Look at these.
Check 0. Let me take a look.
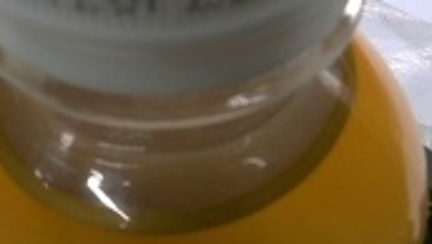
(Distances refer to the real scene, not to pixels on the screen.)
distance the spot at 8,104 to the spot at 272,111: 3.3 centimeters
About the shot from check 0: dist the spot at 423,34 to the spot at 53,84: 22.4 centimeters
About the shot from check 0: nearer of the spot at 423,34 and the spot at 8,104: the spot at 8,104
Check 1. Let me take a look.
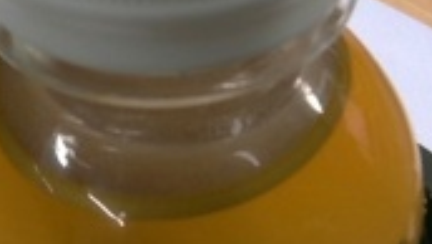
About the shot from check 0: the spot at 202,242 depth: 6.5 centimeters
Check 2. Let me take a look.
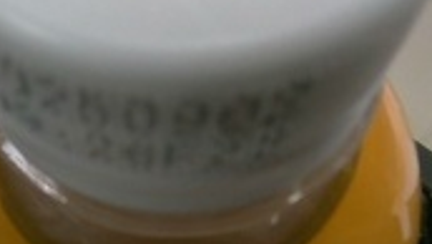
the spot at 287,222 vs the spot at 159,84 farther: the spot at 287,222
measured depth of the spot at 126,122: 4.2 centimeters
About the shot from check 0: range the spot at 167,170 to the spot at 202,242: 1.0 centimeters
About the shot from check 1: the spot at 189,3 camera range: 4.9 centimeters
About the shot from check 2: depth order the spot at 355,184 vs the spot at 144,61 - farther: the spot at 355,184
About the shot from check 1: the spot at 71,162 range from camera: 6.4 centimeters
